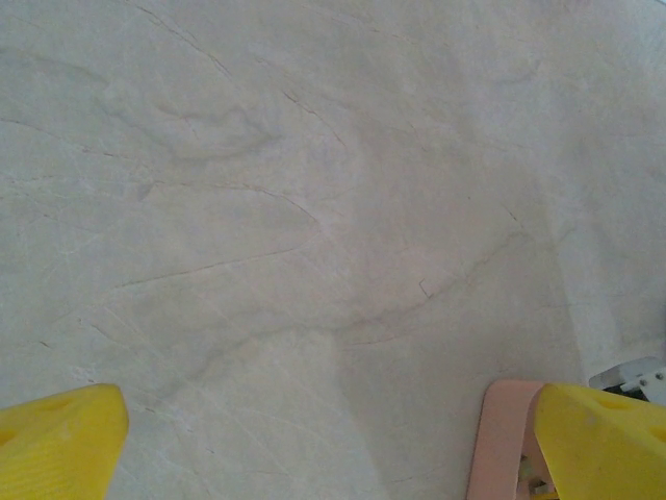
- distance from camera to point [150, 376]?
- Approx. 21.2 centimeters.
- depth of point [114, 47]
- Approx. 21.9 centimeters.
- Which is nearer to the camera, would you say: point [587, 60] or point [350, 81]?
- Point [350, 81].
- Is point [272, 303] farther from the camera than point [40, 401]? Reply YES or NO.
- YES.
